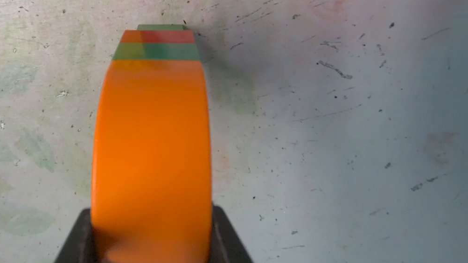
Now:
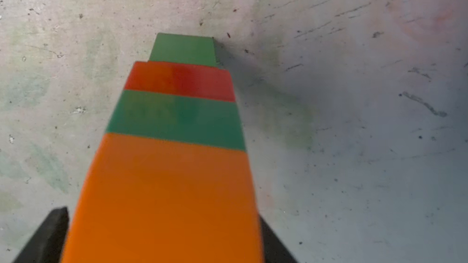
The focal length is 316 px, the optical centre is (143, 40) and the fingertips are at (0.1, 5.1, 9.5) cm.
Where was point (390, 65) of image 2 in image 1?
[307, 40]
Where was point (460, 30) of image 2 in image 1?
[353, 10]
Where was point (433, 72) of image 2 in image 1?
[338, 44]
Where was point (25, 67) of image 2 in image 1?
[16, 58]
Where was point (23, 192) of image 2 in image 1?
[13, 175]
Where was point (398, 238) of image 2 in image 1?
[329, 184]
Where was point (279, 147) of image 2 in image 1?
[231, 113]
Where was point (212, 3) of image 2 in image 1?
out of view
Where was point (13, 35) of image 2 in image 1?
[5, 30]
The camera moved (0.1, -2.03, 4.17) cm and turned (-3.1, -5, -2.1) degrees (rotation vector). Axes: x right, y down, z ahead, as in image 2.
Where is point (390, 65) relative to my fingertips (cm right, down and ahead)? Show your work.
Same point in image 1: (307, 40)
Lens distortion: small
Corrected for the turn = (307, 40) rotated by (3.1, 5, 2.1) degrees = (344, 29)
Shift in x = 344 − 390 = -46 px
Pixels from centre = 344 − 143 = 201 px
Depth = (focal length × move right − pixels from centre × move ahead) / shift = (316 × 0.1 − 201 × 4.17) / (-46) = (31.6 − 838.17) / (-46) = -806.57 / (-46) = 17.5 cm
Right of the camera = (x − centre x) × depth / focal length = (390 − 143) × 17.5 / 316 = 13.7 cm
Down from the camera = (y − centre y) × depth / focal length = (65 − 40) × 17.5 / 316 = 1.4 cm
From the fingertips = (right, down, depth) − fingertips = (13.7, 1.4, 17.5) − (0.1, 5.1, 9.5) = (13.6, -3.7, 8.0) cm
Would closing now pinch that exact spot? no
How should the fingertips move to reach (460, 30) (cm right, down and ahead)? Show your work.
Same point in image 1: (353, 10)
Lens distortion: small
Corrected for the turn = (353, 10) rotated by (3.1, 5, 2.1) degrees = (398, -1)
Shift in x = 398 − 460 = -62 px
Pixels from centre = 398 − 143 = 255 px
Depth = (focal length × move right − pixels from centre × move ahead) / shift = (316 × 0.1 − 255 × 4.17) / (-62) = (31.6 − 1063.35) / (-62) = -1031.75 / (-62) = 16.6 cm
Right of the camera = (x − centre x) × depth / focal length = (460 − 143) × 16.6 / 316 = 16.7 cm
Down from the camera = (y − centre y) × depth / focal length = (30 − 40) × 16.6 / 316 = -0.5 cm
From the fingertips = (right, down, depth) − fingertips = (16.7, -0.5, 16.6) − (0.1, 5.1, 9.5) = (16.6, -5.6, 7.1) cm
Would closing now pinch that exact spot? no
